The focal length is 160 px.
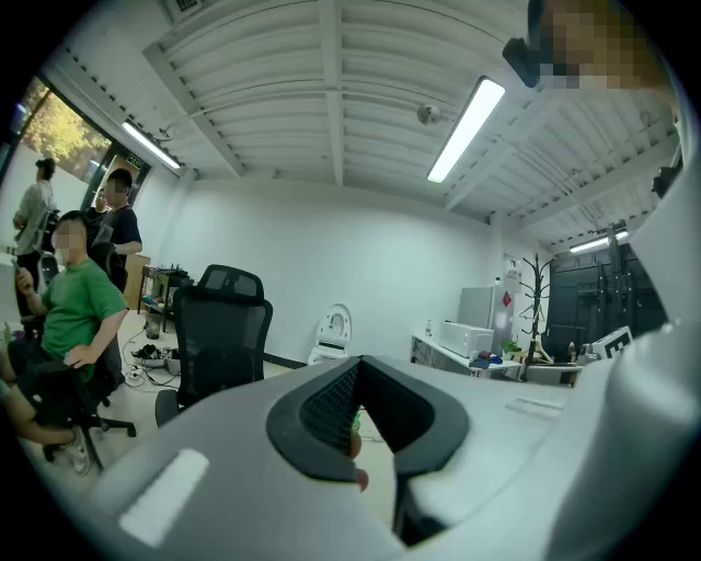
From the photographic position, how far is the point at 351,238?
84.54 inches

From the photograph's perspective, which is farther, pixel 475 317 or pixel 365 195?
pixel 365 195

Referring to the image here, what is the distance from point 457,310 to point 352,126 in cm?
265.6

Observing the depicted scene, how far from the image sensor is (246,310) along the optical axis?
0.750m

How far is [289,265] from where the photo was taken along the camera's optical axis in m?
2.073

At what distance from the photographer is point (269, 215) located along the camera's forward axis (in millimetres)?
2163

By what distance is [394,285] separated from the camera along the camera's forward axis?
2.084 meters

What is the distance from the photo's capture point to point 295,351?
1916 millimetres

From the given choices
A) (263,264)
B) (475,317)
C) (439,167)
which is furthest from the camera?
(263,264)

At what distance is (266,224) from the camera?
2.143m

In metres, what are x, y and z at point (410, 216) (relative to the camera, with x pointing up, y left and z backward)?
(0.860, -0.801, -2.238)

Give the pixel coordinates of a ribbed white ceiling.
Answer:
(330,98)

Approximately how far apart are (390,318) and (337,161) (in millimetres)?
2056

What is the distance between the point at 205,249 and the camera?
2.057 meters

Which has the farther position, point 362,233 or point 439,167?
point 362,233

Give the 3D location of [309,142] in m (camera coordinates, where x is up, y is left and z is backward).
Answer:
(1.703, 0.579, -1.734)

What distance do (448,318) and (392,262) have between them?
3.608 ft

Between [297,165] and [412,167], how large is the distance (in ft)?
5.523
